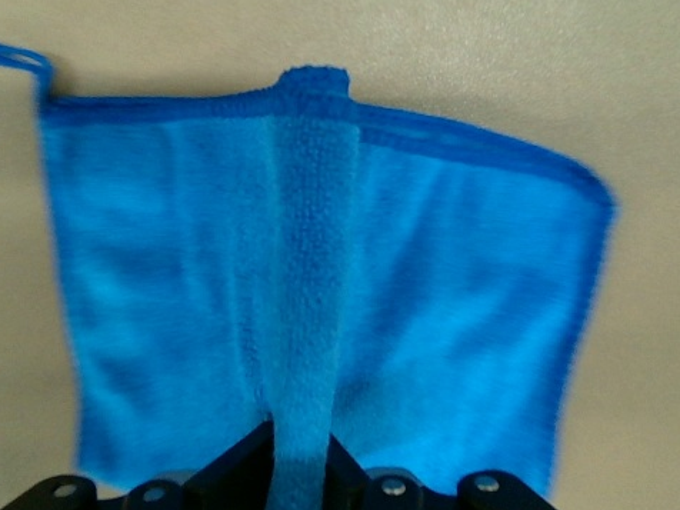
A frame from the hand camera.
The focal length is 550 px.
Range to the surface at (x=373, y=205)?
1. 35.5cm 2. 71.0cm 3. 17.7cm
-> 3
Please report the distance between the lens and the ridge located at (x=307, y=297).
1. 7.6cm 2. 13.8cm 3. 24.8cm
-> 2
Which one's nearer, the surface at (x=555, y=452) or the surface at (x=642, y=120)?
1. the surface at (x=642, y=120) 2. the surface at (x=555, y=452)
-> 1
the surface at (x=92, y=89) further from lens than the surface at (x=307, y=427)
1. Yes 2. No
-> 1
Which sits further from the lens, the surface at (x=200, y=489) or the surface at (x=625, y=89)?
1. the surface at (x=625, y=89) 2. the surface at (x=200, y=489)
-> 1
